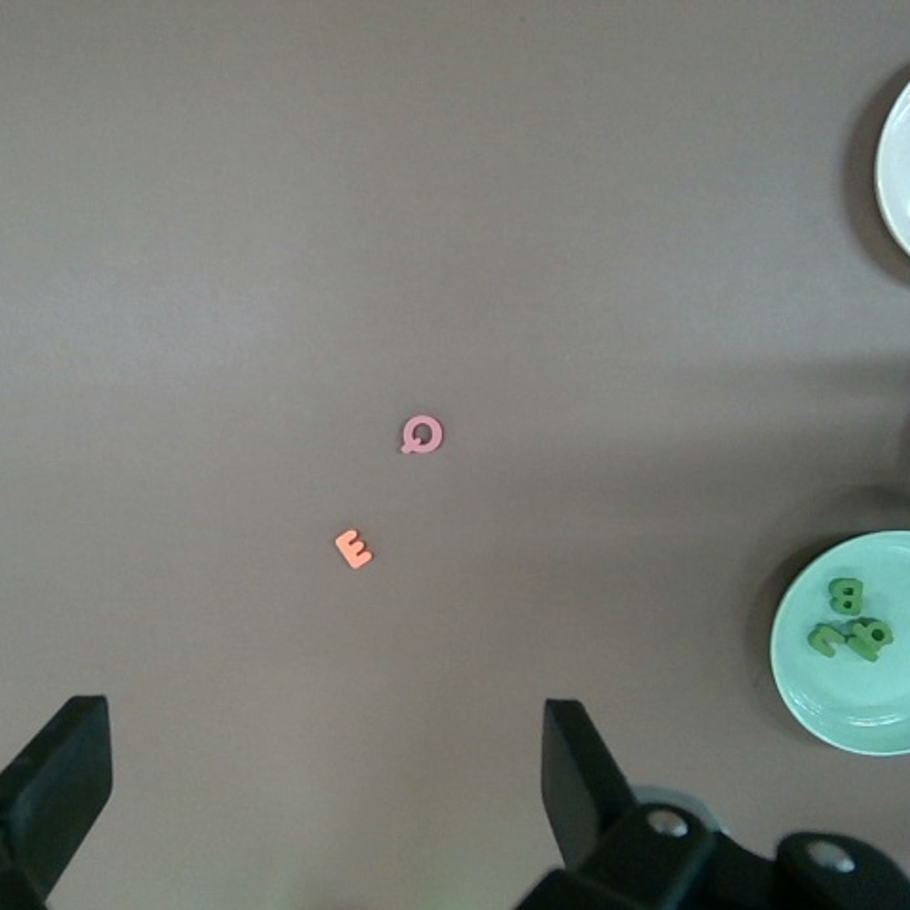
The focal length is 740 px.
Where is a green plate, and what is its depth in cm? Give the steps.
Position in the image: (893, 706)
Opposite edges: (871, 535), (871, 753)
Size in the image = 753 − 535 = 218 px
Real size ≈ 19.3 cm
Distance = focal length × real size ÷ size in the image = 740 × 19.3 ÷ 218 = 65.5 cm
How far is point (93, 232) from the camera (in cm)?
63.2
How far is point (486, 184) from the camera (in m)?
0.616
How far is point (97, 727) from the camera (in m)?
0.145
